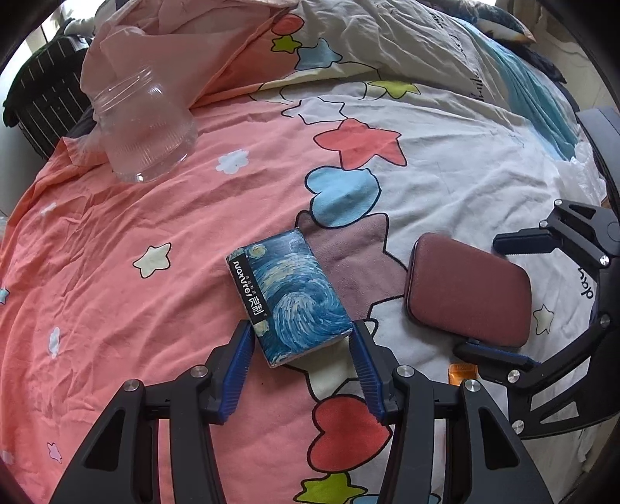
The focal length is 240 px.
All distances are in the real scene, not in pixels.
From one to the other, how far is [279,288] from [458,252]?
114 millimetres

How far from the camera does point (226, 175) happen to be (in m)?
0.17

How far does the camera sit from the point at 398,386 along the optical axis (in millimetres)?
72

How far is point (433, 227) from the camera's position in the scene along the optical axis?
150mm

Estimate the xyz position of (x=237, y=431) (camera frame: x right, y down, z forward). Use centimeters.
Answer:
(-3.5, 9.2, 10.6)

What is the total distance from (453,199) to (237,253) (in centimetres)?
16.7

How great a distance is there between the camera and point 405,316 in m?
0.13

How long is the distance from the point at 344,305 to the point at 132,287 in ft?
0.48

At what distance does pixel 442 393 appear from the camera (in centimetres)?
6.7

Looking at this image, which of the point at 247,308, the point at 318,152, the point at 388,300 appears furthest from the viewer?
the point at 318,152

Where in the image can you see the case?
(469, 295)

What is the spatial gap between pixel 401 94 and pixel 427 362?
294mm

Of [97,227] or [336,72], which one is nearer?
[97,227]

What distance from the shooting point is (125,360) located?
12.0cm

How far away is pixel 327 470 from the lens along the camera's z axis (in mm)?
95

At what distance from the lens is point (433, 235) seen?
13.5 centimetres

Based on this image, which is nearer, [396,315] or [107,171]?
[396,315]

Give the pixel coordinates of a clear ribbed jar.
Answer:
(143, 128)

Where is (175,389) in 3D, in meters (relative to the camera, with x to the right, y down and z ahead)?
(-0.043, 0.042, 0.066)
